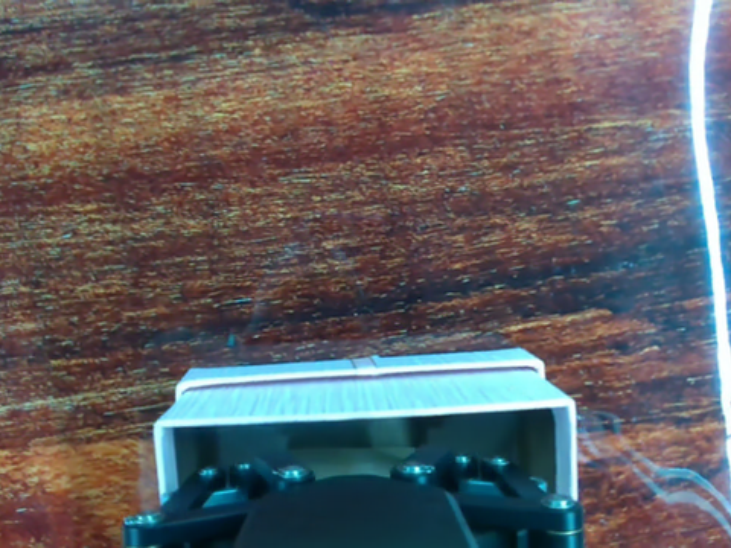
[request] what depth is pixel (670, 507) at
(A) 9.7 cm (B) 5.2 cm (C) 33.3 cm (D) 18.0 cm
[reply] C
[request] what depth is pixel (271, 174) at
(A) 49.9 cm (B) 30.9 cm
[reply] B
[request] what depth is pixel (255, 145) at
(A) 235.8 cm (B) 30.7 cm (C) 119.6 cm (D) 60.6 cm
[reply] B
